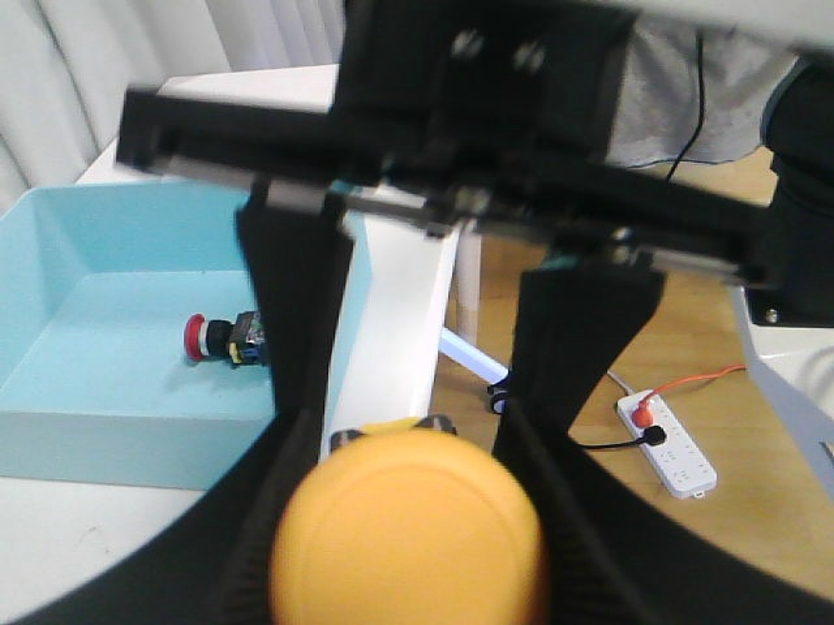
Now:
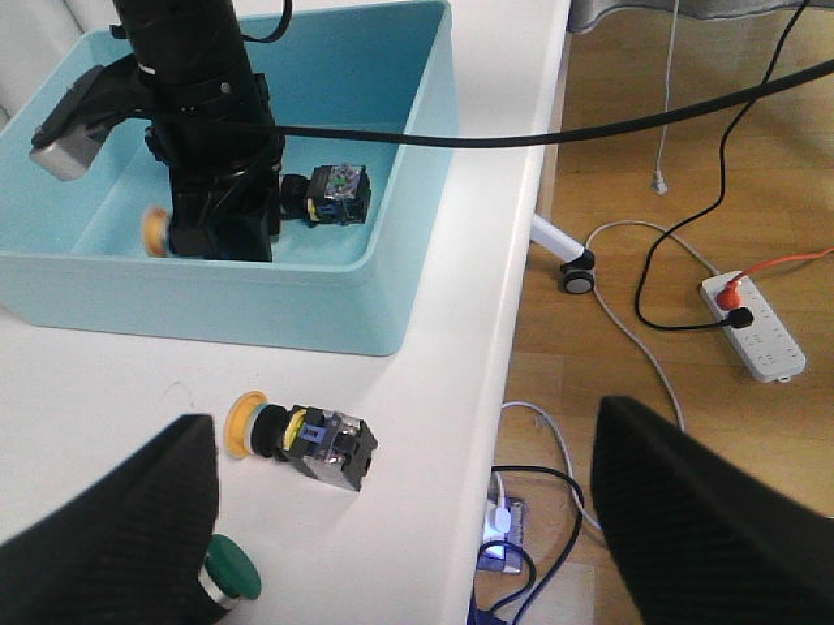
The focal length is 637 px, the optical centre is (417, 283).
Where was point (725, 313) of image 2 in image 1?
[640, 431]
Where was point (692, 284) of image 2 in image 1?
[609, 403]
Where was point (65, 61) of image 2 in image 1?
[6, 218]
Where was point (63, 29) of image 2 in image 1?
[8, 178]
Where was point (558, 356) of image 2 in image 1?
hidden
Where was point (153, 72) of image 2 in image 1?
moved
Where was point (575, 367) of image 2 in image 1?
hidden
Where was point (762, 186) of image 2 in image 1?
[666, 310]
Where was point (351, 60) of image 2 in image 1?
hidden
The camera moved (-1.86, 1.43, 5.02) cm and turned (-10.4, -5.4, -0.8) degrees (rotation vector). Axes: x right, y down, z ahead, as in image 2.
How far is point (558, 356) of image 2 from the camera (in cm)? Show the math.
Same point in image 1: hidden, so can't triangulate
Depth by eye ≈ 124.4 cm
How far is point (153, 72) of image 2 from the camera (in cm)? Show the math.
Same point in image 1: it moved, so can't triangulate
Depth by eye ≈ 33.0 cm
